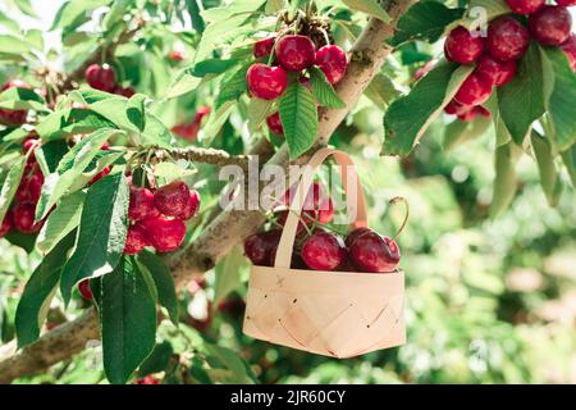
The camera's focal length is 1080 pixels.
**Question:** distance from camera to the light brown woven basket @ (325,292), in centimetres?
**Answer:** 56.2 cm

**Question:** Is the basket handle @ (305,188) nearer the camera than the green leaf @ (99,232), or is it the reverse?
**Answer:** the green leaf

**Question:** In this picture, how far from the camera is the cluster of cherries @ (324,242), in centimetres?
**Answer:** 57.3 cm

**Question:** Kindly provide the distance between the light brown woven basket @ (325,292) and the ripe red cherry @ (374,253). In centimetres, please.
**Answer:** 3.5 cm

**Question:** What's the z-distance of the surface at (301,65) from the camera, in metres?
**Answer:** 0.557 m

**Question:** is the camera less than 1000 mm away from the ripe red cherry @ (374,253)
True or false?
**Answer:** true

